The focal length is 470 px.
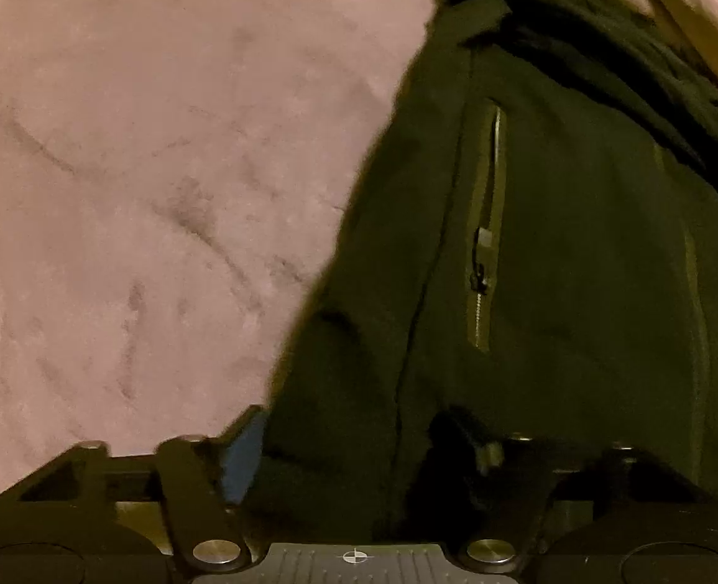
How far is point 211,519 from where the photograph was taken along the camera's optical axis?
0.067 m

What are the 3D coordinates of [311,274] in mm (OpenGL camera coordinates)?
(-19, 7, -184)

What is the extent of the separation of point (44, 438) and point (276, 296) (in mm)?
100

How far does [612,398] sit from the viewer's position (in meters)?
0.184

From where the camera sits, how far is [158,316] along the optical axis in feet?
0.495

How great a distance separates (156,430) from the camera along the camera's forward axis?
13.5 centimetres

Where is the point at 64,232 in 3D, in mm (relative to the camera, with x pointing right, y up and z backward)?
(-109, 23, -146)

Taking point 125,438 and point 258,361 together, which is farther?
point 258,361

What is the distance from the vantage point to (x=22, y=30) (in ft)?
0.549

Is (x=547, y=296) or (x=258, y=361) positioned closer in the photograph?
(x=258, y=361)

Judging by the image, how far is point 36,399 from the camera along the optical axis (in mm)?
120

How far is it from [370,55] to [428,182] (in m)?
0.129

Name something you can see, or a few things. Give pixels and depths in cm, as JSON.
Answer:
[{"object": "pink plush bedspread", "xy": [91, 173], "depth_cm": 16.0}, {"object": "black jacket", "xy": [569, 242], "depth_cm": 21.7}]

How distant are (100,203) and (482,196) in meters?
0.163

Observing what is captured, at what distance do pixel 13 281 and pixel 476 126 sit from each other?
218 mm

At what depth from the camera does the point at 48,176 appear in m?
0.150

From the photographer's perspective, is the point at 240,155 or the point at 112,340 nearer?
the point at 112,340

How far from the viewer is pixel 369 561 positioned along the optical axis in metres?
0.059
